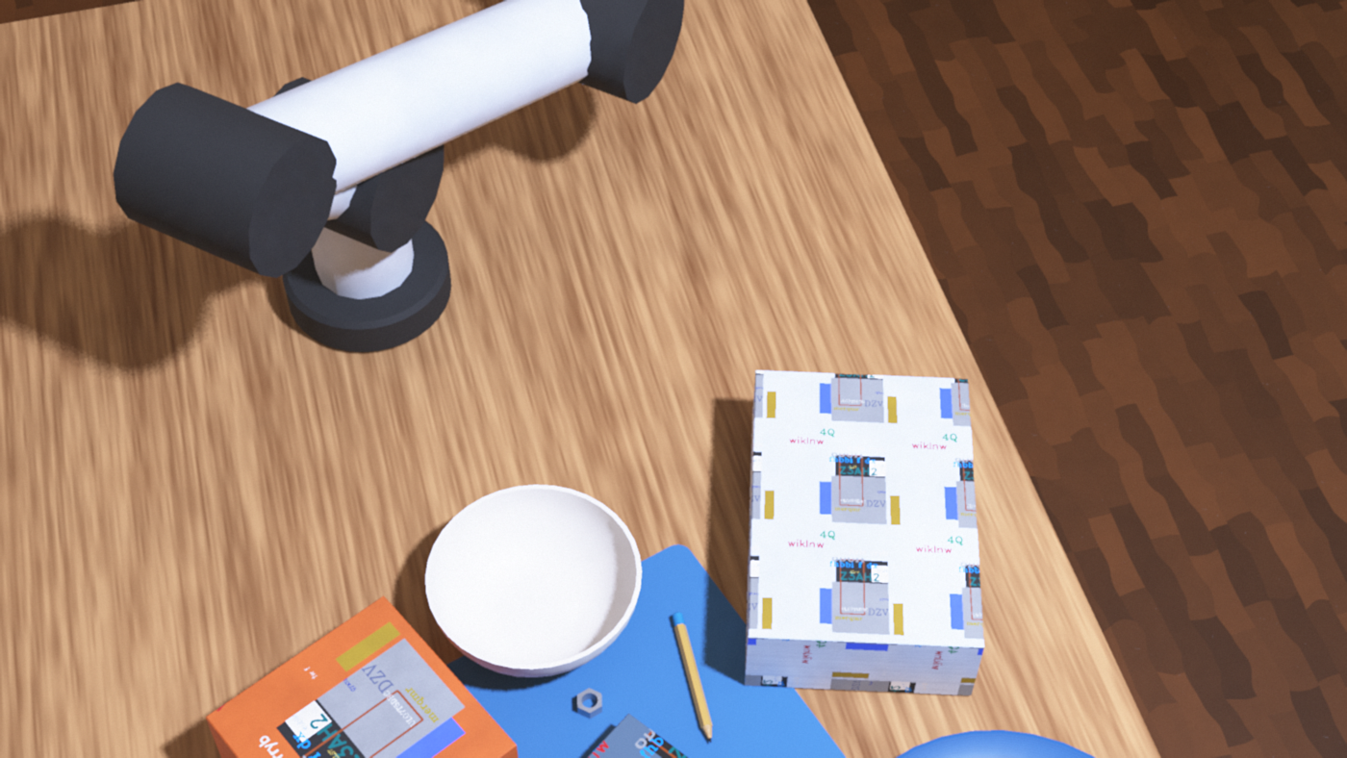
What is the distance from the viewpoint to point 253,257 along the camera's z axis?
3.901 ft

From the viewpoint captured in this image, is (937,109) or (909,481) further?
(937,109)

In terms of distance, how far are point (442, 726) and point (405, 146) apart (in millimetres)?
390

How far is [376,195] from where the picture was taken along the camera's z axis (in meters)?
1.31

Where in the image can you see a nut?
[589,695]

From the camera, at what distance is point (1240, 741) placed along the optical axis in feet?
6.74

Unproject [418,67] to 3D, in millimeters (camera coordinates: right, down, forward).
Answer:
(-173, -211, 1284)

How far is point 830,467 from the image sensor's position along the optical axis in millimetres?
1292

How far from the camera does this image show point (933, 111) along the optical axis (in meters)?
2.65

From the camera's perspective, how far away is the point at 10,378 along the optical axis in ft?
4.66

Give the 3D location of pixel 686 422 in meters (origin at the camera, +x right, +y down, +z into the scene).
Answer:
(0.010, 0.032, 1.398)

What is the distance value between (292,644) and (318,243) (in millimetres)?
300

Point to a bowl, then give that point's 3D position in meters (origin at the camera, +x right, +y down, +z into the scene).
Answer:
[533,580], at (-0.097, 0.139, 1.307)

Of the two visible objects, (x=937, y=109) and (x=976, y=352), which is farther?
(x=937, y=109)

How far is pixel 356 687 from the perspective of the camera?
1180mm

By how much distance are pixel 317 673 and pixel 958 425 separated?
465 mm

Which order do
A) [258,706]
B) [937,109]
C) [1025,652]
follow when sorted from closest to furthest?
[258,706] → [1025,652] → [937,109]

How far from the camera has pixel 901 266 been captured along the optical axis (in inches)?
58.79

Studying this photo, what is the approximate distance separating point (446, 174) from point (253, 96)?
0.19 metres
